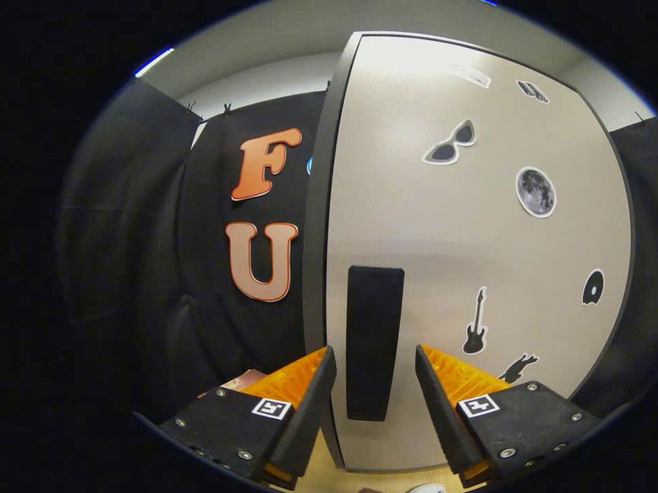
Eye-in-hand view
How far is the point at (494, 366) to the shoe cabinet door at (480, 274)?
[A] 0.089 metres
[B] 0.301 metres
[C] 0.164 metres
[A]

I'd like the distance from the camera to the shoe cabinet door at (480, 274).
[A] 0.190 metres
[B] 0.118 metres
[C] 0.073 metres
[B]

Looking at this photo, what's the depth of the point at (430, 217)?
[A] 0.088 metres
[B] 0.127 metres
[B]

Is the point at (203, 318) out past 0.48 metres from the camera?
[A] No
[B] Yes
[B]

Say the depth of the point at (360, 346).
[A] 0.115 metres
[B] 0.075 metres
[A]

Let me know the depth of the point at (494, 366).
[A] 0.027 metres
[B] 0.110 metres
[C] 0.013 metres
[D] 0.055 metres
[B]

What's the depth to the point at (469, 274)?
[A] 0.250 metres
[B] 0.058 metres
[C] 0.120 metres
[C]

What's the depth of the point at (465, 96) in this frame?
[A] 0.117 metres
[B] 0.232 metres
[A]

